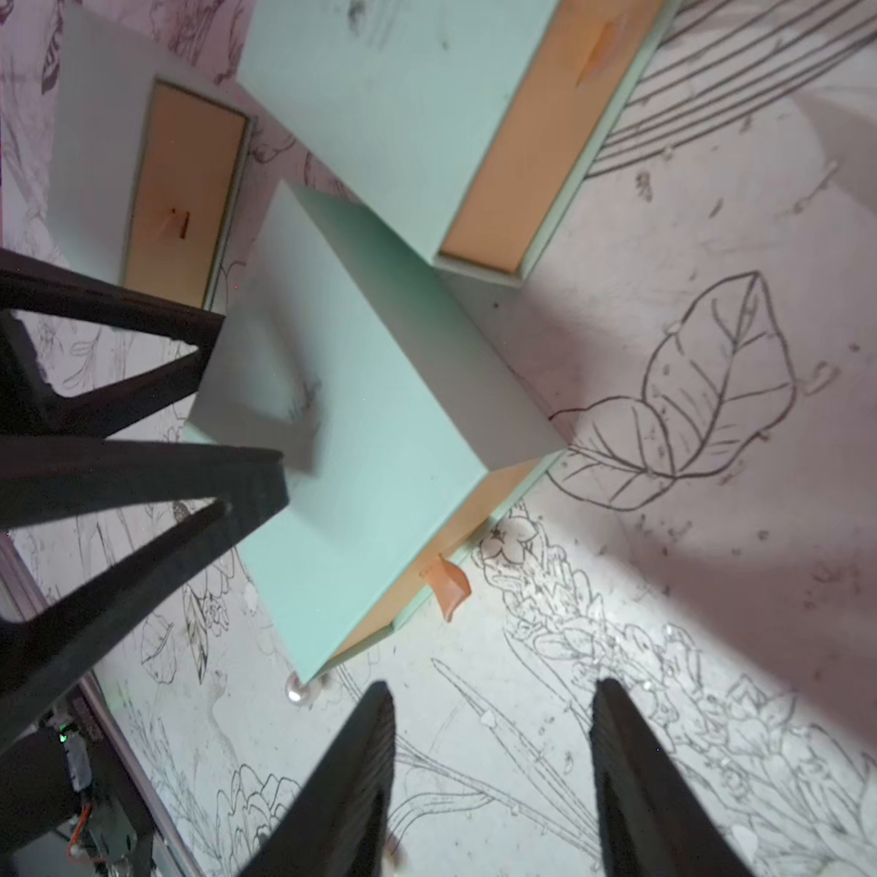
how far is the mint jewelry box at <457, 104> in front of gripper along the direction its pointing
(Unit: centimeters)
About 4.7 centimeters.
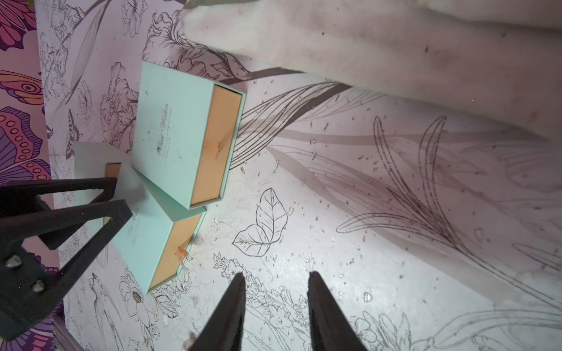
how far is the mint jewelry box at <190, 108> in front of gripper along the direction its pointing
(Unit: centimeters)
About 8.5 centimeters.
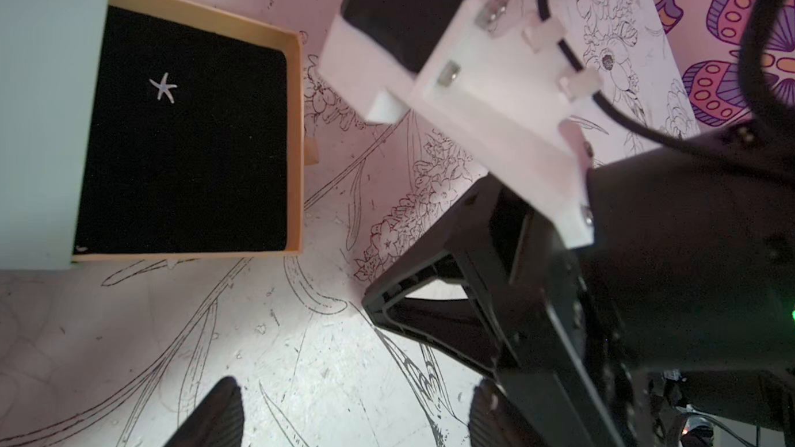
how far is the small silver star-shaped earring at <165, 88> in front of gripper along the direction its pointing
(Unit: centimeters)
About 8.2 centimeters.
